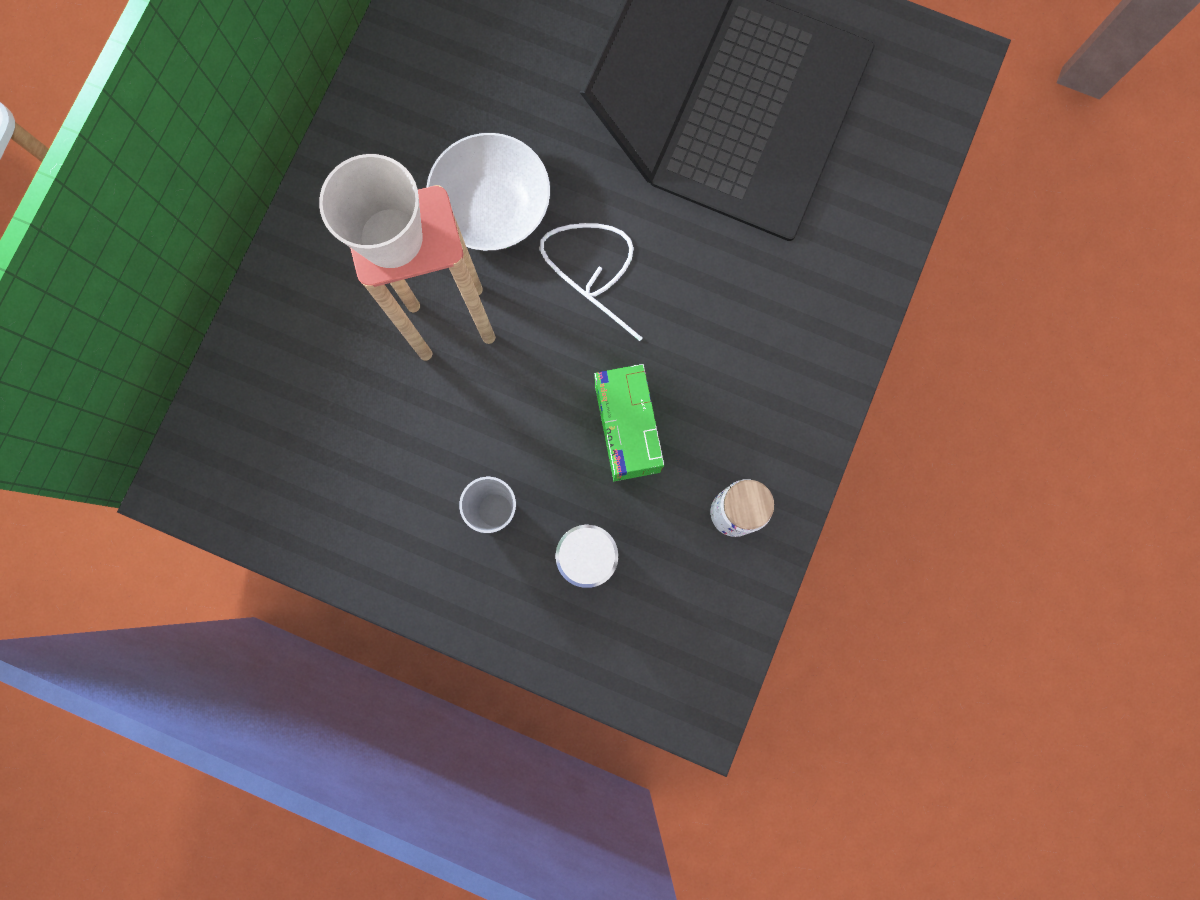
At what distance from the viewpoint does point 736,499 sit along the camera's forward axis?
42.85 inches

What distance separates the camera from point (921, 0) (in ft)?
6.920

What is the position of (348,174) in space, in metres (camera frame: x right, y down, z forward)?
(-0.234, -0.257, 0.868)

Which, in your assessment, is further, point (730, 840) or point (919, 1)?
point (919, 1)

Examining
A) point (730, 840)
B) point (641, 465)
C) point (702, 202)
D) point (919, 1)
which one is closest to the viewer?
point (641, 465)

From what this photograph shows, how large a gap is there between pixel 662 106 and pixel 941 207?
405 millimetres

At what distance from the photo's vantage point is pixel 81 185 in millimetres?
1003

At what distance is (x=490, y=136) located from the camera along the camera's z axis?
4.052ft

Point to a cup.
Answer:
(487, 504)

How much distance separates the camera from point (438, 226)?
0.942m

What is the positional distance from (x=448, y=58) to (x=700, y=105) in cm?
35.9

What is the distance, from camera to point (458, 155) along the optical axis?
1247 millimetres

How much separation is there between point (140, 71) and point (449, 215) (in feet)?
1.313

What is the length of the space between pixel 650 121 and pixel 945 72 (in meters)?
0.434

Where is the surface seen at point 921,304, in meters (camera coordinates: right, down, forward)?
(0.692, -0.313, 2.006)

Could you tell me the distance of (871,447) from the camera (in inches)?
77.21

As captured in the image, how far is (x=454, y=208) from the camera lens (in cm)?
126.1

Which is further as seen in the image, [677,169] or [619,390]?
[677,169]
